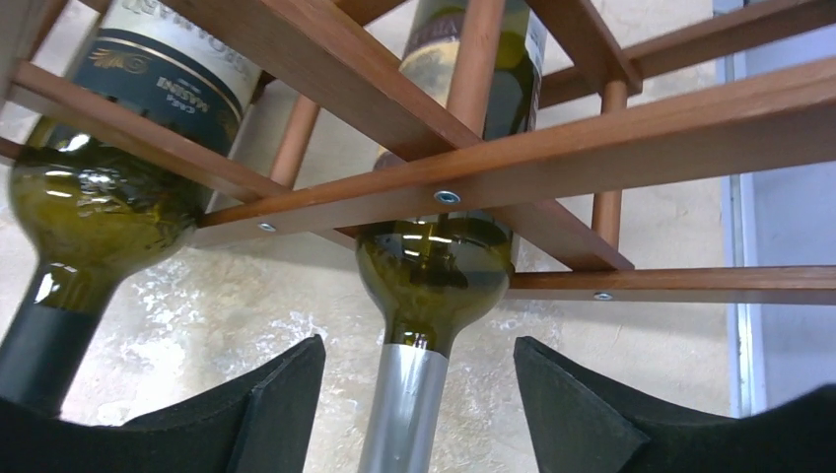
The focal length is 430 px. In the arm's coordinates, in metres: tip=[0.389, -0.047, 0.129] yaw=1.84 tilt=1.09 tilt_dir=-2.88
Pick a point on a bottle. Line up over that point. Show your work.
Bottle: pixel (108, 211)
Going straight down, the gripper lands at: (417, 355)
Offset right in the image ≈ -0.130 m
Offset up in the image ≈ 0.057 m
Image right, in the arm's axes = (cos(yaw), sin(yaw)) = (cos(1.84), sin(1.84)) = (-0.266, 0.964)
Image up, in the arm's axes = (-sin(yaw), cos(yaw)) = (-0.964, -0.266)
Move = offset right * image right + offset up * image up = -0.130 * (-0.266, 0.964) + 0.057 * (-0.964, -0.266) = (-0.020, -0.140) m
Goal = tip + move = (0.389, -0.047) + (-0.020, -0.140) = (0.369, -0.187) m
Distance to move = sqrt((-0.020)^2 + (-0.140)^2) = 0.141 m
Lined up already (within 0.02 m)? 0.141 >= 0.02, so no
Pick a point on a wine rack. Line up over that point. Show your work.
Wine rack: pixel (750, 125)
Going straight down, the gripper lands at: (417, 355)
Offset right in the image ≈ 0.059 m
Offset up in the image ≈ 0.028 m
Image right, in the arm's axes = (cos(yaw), sin(yaw)) = (cos(1.84), sin(1.84)) = (-0.266, 0.964)
Image up, in the arm's axes = (-sin(yaw), cos(yaw)) = (-0.964, -0.266)
Move = offset right * image right + offset up * image up = 0.059 * (-0.266, 0.964) + 0.028 * (-0.964, -0.266) = (-0.043, 0.049) m
Goal = tip + move = (0.389, -0.047) + (-0.043, 0.049) = (0.346, 0.002) m
Distance to move = sqrt((-0.043)^2 + 0.049^2) = 0.065 m
Lined up already (within 0.02 m)? 0.065 >= 0.02, so no
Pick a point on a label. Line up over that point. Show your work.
Label: pixel (158, 64)
Going straight down, the gripper lands at: (417, 355)
Offset right in the image ≈ -0.115 m
Offset up in the image ≈ 0.122 m
Image right, in the arm's axes = (cos(yaw), sin(yaw)) = (cos(1.84), sin(1.84)) = (-0.266, 0.964)
Image up, in the arm's axes = (-sin(yaw), cos(yaw)) = (-0.964, -0.266)
Move = offset right * image right + offset up * image up = -0.115 * (-0.266, 0.964) + 0.122 * (-0.964, -0.266) = (-0.087, -0.143) m
Goal = tip + move = (0.389, -0.047) + (-0.087, -0.143) = (0.302, -0.190) m
Distance to move = sqrt((-0.087)^2 + (-0.143)^2) = 0.167 m
Lined up already (within 0.02 m)? 0.167 >= 0.02, so no
